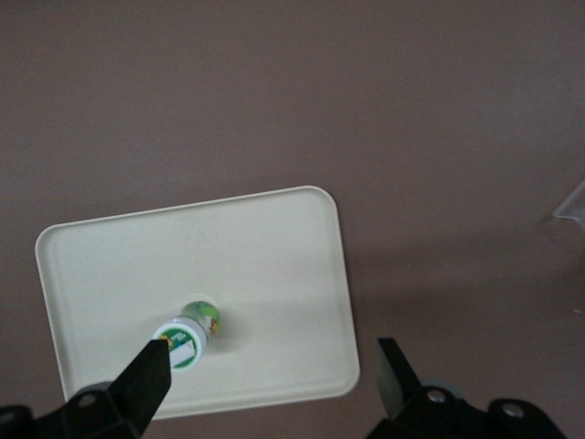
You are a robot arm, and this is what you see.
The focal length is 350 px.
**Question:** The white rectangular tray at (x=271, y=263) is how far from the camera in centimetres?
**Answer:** around 44.0 centimeters

